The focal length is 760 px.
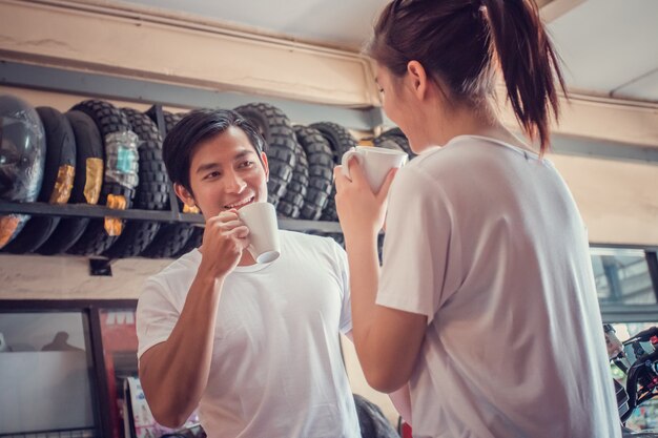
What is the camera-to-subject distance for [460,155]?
1139mm

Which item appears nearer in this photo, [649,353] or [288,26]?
[649,353]

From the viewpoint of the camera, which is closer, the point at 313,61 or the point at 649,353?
the point at 649,353

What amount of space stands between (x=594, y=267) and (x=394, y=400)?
417 cm

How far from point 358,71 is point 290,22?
1.91ft

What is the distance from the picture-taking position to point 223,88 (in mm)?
4027

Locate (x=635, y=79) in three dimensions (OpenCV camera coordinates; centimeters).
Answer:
(218, -100, 538)

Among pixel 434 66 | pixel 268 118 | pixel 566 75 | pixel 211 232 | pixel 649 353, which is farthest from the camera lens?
pixel 566 75

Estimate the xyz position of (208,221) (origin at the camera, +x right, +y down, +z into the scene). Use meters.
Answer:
(-0.27, 0.00, 1.69)

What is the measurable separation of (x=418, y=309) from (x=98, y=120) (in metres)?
2.29

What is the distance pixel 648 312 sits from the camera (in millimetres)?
5297

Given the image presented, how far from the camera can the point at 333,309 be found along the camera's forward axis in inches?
71.1

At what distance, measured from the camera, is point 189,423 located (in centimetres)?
311

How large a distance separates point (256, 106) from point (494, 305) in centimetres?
244

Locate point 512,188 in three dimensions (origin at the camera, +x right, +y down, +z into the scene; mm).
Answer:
(276, -46, 1138)

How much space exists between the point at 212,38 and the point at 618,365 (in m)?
2.76

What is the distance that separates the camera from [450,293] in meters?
1.12

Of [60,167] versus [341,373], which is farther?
[60,167]

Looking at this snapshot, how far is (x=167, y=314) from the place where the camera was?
1710 millimetres

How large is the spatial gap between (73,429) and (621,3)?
3.59m

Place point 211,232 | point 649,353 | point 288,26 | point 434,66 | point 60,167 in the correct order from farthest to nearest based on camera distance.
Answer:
1. point 288,26
2. point 60,167
3. point 649,353
4. point 211,232
5. point 434,66

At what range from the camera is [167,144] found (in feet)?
6.53

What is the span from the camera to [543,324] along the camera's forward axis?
111 centimetres
